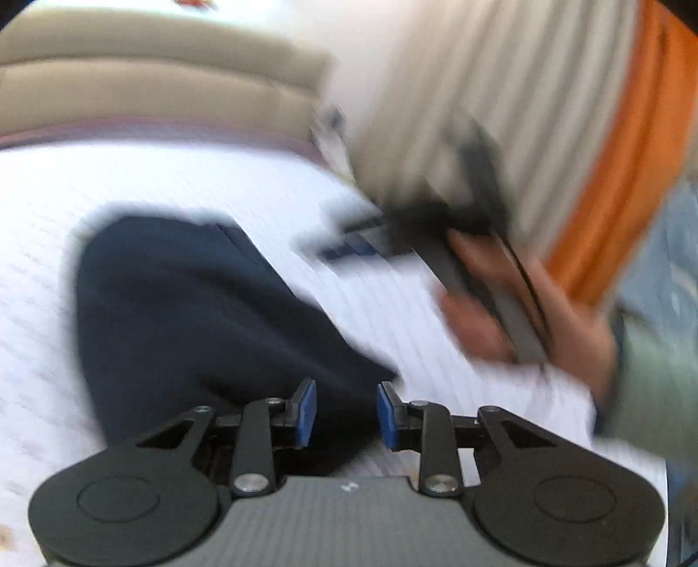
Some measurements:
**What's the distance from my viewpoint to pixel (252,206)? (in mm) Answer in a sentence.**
Pixel (252,206) appears at a camera distance of 646mm.

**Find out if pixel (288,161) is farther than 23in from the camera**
yes

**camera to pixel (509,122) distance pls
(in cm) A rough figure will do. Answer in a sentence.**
Pixel (509,122) lies at roughly 115cm from the camera.

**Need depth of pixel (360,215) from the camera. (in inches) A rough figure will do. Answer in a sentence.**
Along the camera's viewing axis, pixel (360,215) is 9in out.

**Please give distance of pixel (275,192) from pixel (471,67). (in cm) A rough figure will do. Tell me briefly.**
Straight-line distance, pixel (275,192) to pixel (471,67): 128cm.

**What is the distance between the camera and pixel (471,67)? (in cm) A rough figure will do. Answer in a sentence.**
Measured from the camera, pixel (471,67) is 119cm away.

